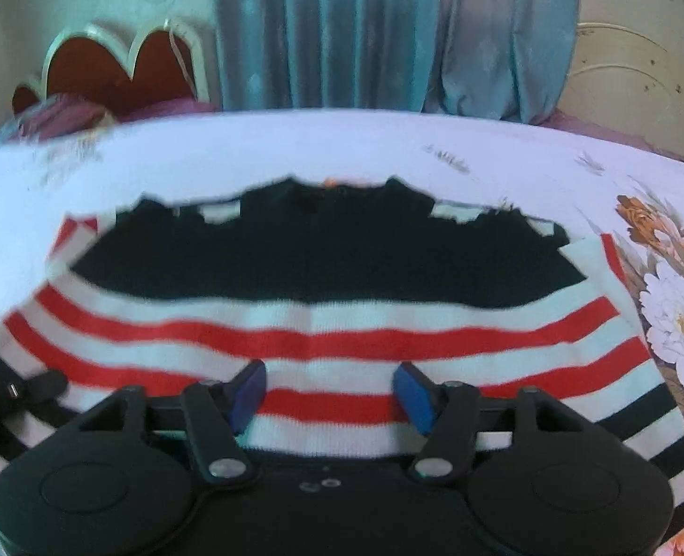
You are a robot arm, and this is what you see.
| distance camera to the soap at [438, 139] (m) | Soap not visible |
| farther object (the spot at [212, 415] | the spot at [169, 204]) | spot at [169, 204] |
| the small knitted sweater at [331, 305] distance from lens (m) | 0.203 |
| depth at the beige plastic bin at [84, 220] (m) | Not visible |
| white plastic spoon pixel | Can't see any white plastic spoon |
